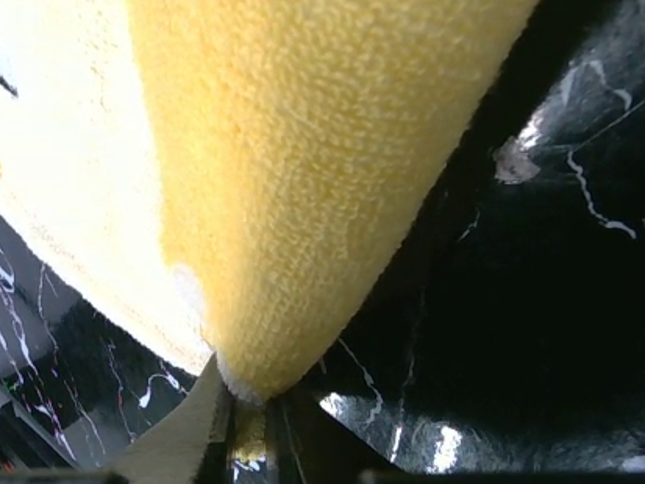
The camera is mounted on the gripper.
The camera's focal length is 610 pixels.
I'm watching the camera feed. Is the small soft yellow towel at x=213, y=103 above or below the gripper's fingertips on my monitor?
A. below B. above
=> B
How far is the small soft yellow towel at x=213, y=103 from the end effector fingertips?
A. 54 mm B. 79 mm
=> B
